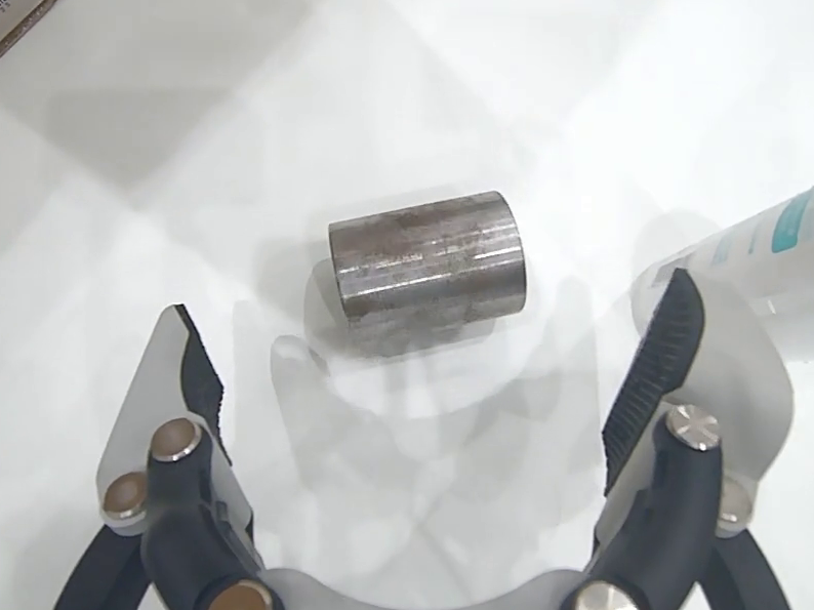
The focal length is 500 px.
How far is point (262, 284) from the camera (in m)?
0.160
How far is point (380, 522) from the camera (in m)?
0.149
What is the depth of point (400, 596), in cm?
14.6
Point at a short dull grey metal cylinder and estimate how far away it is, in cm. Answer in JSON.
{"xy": [430, 280], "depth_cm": 11.0}
